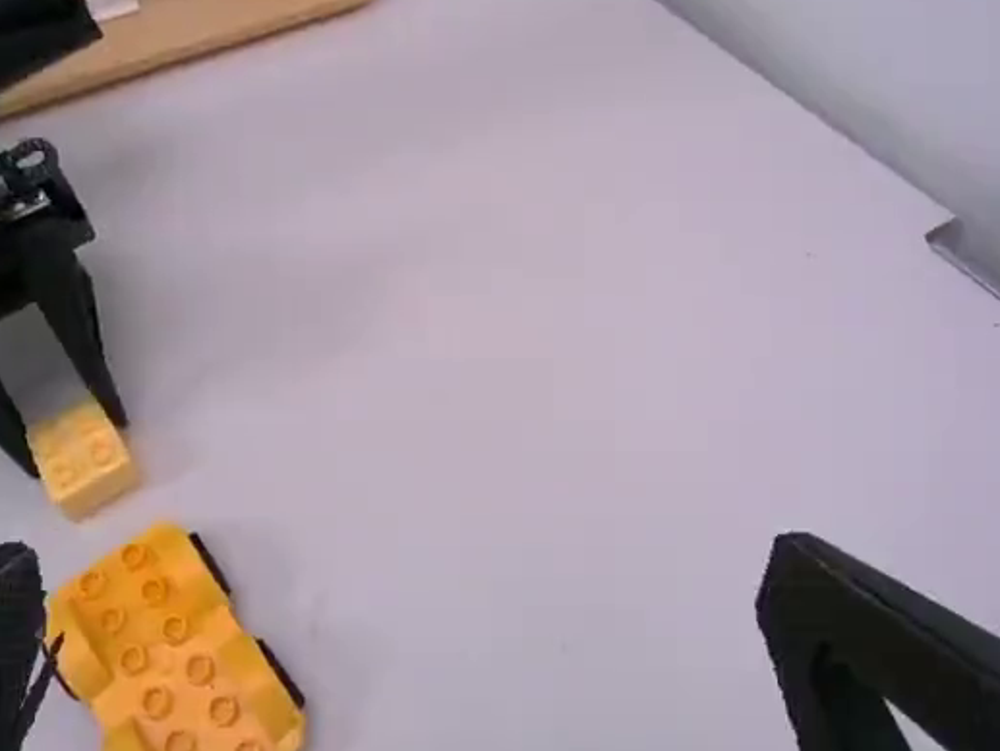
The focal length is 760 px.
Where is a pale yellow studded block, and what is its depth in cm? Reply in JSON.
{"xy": [86, 469], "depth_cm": 29.3}
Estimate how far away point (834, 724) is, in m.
0.08
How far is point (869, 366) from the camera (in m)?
0.34
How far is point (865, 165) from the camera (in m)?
0.42
